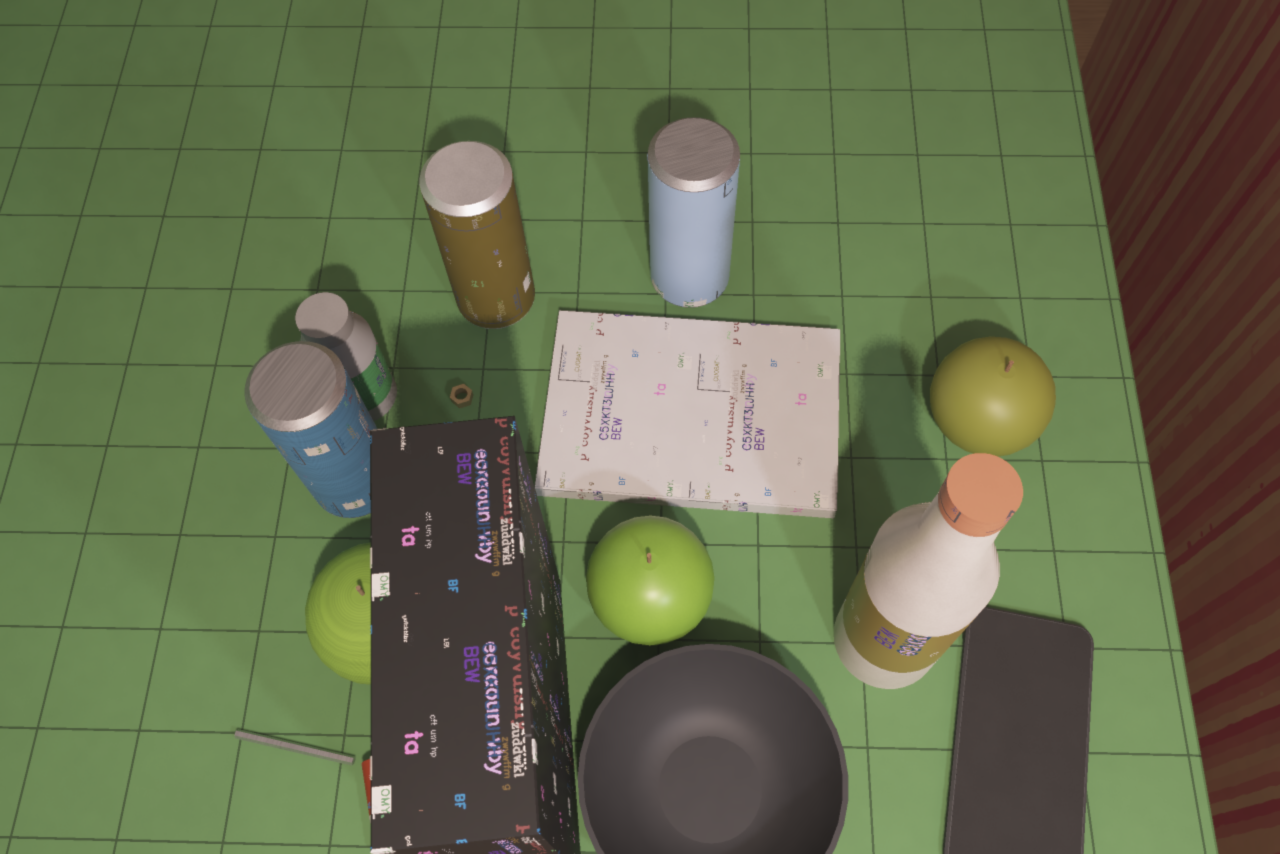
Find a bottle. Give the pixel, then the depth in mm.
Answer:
(351, 347), 666 mm

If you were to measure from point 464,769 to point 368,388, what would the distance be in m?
0.336

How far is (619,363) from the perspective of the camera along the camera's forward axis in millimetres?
733

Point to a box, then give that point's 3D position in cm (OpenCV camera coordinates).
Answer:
(465, 649), at (-6.6, 8.5, 43.6)

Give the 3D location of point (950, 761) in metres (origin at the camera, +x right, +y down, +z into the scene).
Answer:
(0.173, 0.186, 0.637)

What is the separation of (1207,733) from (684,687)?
665 mm

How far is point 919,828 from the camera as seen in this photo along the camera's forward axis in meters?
0.623

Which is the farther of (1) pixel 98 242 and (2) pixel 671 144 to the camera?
(1) pixel 98 242

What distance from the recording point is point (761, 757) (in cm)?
63.6

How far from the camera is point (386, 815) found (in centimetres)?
41.1

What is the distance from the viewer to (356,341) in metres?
0.668

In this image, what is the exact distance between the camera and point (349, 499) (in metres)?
0.676

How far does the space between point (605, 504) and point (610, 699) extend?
0.451ft

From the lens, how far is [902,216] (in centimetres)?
79.3

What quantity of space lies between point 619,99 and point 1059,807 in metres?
0.554

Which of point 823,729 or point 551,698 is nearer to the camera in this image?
point 551,698

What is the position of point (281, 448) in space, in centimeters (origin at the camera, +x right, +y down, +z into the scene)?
(-19.2, 1.2, 61.5)

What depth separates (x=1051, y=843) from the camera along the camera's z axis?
61.0 cm

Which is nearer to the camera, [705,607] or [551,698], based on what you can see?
[551,698]
